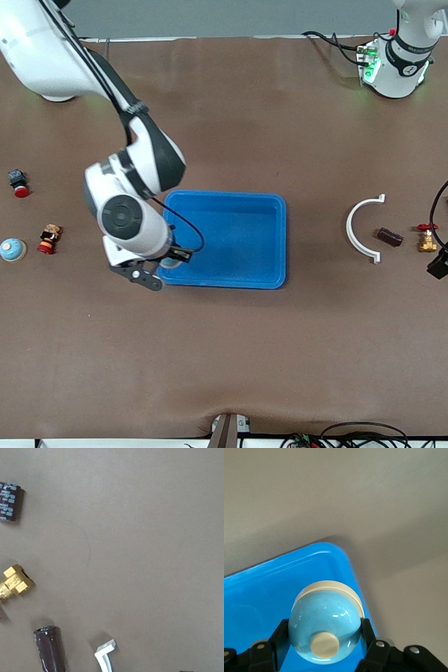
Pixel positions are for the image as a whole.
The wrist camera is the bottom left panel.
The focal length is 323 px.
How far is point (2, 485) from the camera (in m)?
0.399
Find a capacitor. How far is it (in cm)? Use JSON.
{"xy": [50, 651], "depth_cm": 41.0}
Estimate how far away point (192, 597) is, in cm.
41.1
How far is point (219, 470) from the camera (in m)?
0.396
